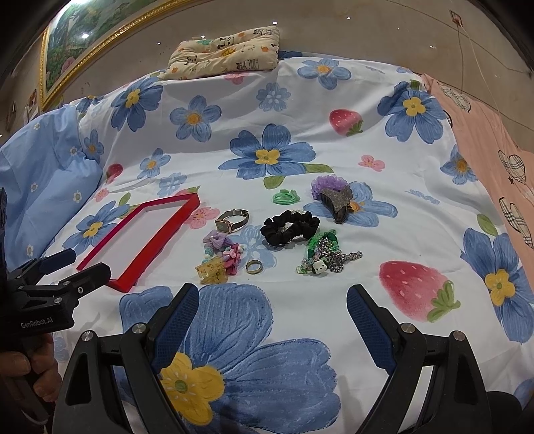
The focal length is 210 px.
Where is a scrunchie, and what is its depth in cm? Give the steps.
Pixel: (304, 225)
Opposite edges: (261, 233), (319, 220)
Apparent size = √((319 − 261)² + (233 − 220)²) = 59 px
Physical size ≈ 9.2 cm
Distance = focal length × physical size ÷ apparent size = 210 × 9.2 ÷ 59 = 32.7 cm
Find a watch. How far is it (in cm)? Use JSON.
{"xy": [225, 226], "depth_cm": 36.2}
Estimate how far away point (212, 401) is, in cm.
13.5
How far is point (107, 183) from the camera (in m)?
0.66
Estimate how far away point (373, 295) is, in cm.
21.0
